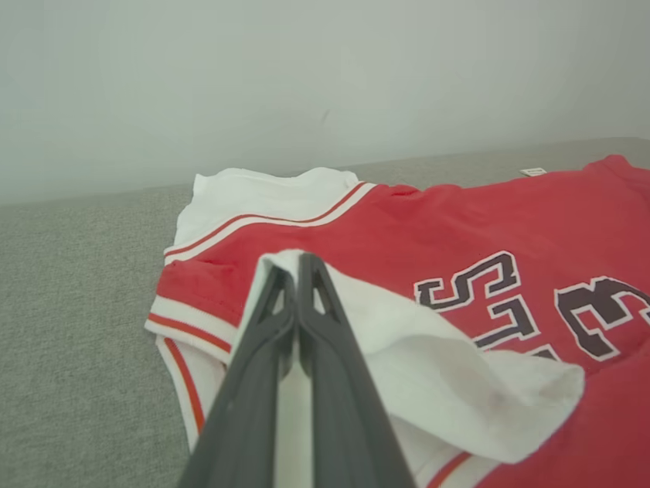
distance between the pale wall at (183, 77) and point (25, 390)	0.325m
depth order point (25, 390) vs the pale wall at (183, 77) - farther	the pale wall at (183, 77)
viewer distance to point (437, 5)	0.436m
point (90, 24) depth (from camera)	0.316m
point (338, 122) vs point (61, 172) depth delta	0.100m
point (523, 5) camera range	0.480m
